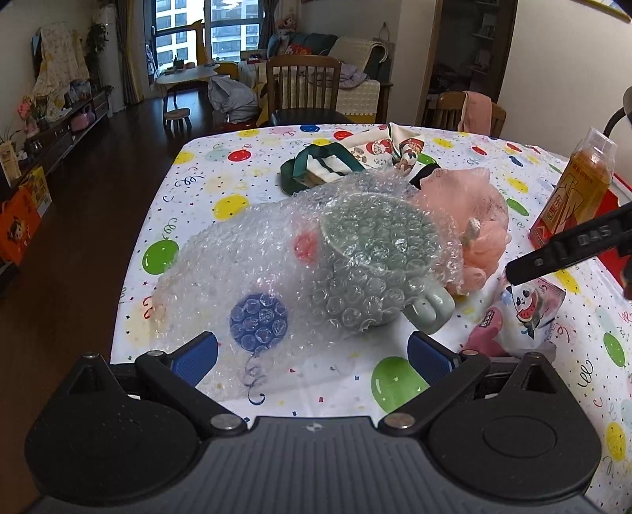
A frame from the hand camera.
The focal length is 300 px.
**Could you tell me how far apart the bubble wrap seen at [276, 269] and the mug seen at [379, 269] really are in cm?**
about 7.2 cm

**distance from pixel [226, 331] to pixel [478, 72] in cm?**
about 354.8 cm

**How much farther from the camera is pixel [478, 72] than pixel [355, 161] in cm?**
about 201.8 cm

**Guess how far the bubble wrap seen at [276, 269] is from the lens. Give it in cm.**
about 20.3 cm

**Can you tell how far pixel [386, 95] is from the camera in cm?**
about 186.7 cm

